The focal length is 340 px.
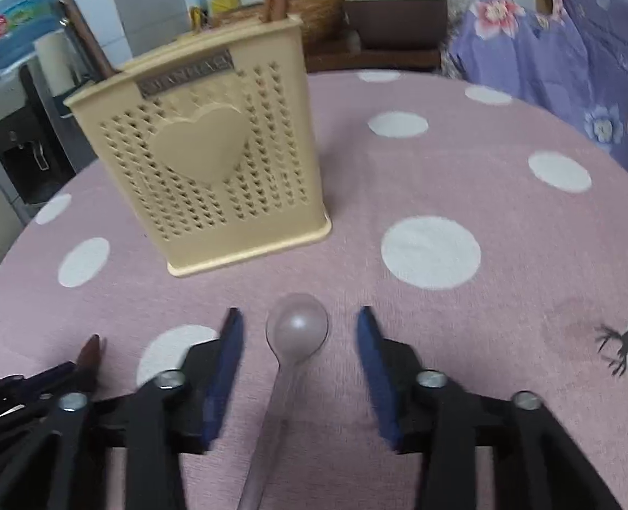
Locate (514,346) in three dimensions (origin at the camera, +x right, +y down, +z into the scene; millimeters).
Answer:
(116, 54, 164)

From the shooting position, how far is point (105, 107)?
0.144 meters

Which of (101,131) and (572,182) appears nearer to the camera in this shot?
(101,131)

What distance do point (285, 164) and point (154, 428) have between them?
0.567ft

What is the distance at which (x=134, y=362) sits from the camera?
197 mm

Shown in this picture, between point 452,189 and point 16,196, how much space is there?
1209 mm

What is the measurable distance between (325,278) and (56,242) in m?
0.332

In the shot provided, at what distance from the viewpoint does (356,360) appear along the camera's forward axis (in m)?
0.180

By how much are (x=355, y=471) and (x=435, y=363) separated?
0.235 feet

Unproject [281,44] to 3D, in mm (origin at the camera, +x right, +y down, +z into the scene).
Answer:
(-16, -107, 146)

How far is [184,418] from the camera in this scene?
0.066 meters

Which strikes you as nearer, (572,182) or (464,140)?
(572,182)

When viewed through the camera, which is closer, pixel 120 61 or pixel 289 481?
pixel 289 481

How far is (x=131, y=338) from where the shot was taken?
211 mm

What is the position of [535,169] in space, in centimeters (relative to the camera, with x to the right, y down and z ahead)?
(21.7, -7.9, 26.8)

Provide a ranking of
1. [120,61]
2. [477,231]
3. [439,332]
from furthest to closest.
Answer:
[120,61] → [477,231] → [439,332]

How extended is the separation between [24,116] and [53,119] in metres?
0.091

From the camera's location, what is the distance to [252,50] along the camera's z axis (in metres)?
0.145

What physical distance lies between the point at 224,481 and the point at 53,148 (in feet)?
2.978

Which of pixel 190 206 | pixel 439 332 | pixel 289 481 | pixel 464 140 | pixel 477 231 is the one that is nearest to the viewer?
pixel 289 481

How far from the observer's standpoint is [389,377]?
0.268 feet

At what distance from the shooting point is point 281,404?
0.168 m

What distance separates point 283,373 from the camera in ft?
0.594
